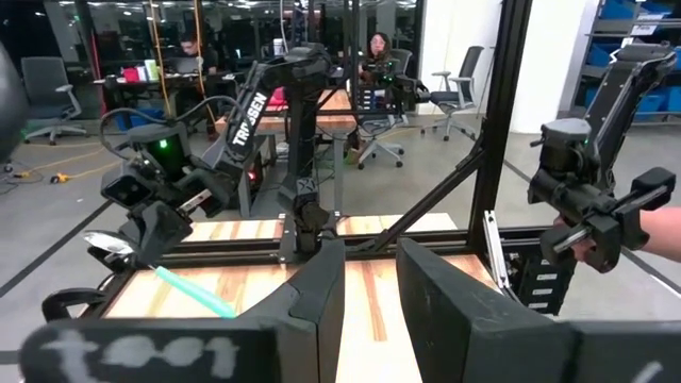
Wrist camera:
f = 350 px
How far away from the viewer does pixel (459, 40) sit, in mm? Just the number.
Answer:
4330
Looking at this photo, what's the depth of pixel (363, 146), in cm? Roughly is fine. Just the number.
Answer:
373
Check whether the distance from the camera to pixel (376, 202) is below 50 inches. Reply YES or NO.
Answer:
NO.
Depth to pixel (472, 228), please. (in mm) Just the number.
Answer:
729
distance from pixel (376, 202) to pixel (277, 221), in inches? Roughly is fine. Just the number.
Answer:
78
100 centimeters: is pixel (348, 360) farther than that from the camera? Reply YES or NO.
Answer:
NO.
